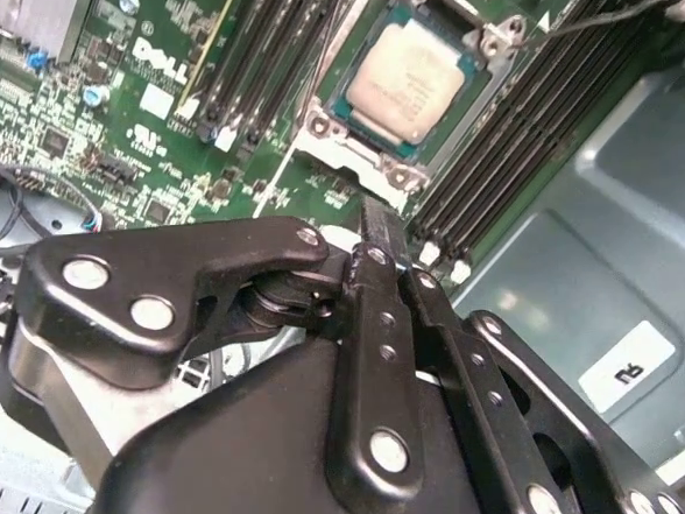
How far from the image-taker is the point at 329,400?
0.073 m

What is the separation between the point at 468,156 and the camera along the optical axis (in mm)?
229

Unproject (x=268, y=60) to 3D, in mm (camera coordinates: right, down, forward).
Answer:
(-34, -91, 210)

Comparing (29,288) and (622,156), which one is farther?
(622,156)

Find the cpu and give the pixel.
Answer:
(407, 78)

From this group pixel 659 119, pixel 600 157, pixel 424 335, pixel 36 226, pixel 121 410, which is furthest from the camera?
pixel 36 226

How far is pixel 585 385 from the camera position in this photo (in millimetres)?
163

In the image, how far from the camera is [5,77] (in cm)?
21.6

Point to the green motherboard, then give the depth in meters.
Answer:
[169, 126], 0.227 meters

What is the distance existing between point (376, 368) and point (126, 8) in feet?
0.674

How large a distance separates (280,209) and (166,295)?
178mm

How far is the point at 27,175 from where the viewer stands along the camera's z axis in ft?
0.781

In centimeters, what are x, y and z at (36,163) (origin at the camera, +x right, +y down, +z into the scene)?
(-15.9, -4.8, 23.6)

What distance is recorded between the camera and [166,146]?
23.1cm

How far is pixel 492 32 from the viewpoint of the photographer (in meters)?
0.203

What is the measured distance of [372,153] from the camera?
0.743 feet

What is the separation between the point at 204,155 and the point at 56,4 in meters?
0.086

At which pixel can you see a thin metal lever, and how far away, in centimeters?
[615, 16], 20.2 centimeters

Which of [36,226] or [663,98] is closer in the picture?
[663,98]

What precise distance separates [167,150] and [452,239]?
15.6cm
